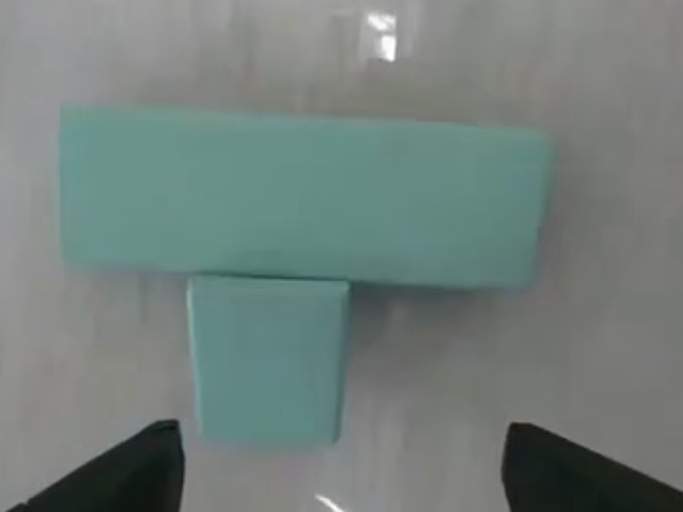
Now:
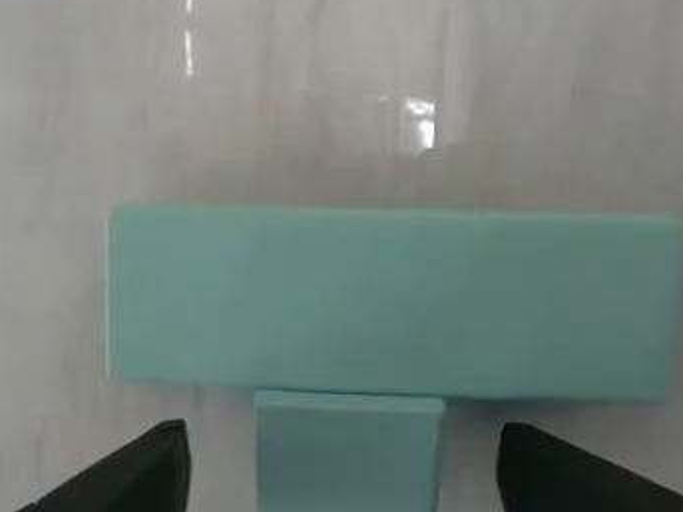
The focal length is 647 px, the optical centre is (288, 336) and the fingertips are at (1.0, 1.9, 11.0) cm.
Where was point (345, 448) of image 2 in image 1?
[268, 323]
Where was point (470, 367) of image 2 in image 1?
[373, 256]
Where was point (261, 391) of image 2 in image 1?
[197, 276]
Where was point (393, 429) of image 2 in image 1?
[308, 308]
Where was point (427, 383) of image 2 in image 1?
[336, 270]
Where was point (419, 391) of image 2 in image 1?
[329, 276]
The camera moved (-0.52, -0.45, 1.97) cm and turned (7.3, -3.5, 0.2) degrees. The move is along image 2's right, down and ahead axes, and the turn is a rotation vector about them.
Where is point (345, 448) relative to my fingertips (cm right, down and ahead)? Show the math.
Match in image 1: (268, 323)
Lens distortion: small
Corrected for the turn = (268, 323) rotated by (-7.3, 3.5, -0.2) degrees = (308, 406)
Parallax in y = 406 - 448 = -42 px
Pixels from centre = 406 - 336 = 70 px
Depth = (focal length * move down - pixels from centre * move ahead) / parallax = (647 * (-0.45) - 70 * 1.97) / (-42) = (-291.15 - 137.9) / (-42) = -429.05 / (-42) = 10.2 cm
Right of the camera = (x - centre x) * depth / focal length = (345 - 288) * 10.2 / 647 = 0.9 cm
Down from the camera = (y - centre y) * depth / focal length = (448 - 336) * 10.2 / 647 = 1.8 cm
Offset = (right, down, depth) - fingertips = (0.9, 1.8, 10.2) - (1.0, 1.9, 11.0) = (-0.1, -0.1, -0.8) cm
Would the fingertips close on that exact spot? yes
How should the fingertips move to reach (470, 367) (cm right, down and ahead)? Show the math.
Match in image 1: (373, 256)
Lens distortion: small
Corrected for the turn = (373, 256) rotated by (-7.3, 3.5, -0.2) degrees = (413, 338)
Parallax in x = 413 - 470 = -57 px
Pixels from centre = 413 - 288 = 125 px
Depth = (focal length * move right - pixels from centre * move ahead) / parallax = (647 * (-0.52) - 125 * 1.97) / (-57) = (-336.44 - 246.25) / (-57) = -582.69 / (-57) = 10.2 cm
Right of the camera = (x - centre x) * depth / focal length = (470 - 288) * 10.2 / 647 = 2.9 cm
Down from the camera = (y - centre y) * depth / focal length = (367 - 336) * 10.2 / 647 = 0.5 cm
Offset = (right, down, depth) - fingertips = (2.9, 0.5, 10.2) - (1.0, 1.9, 11.0) = (1.9, -1.4, -0.8) cm
Would the fingertips close on that exact spot? maybe
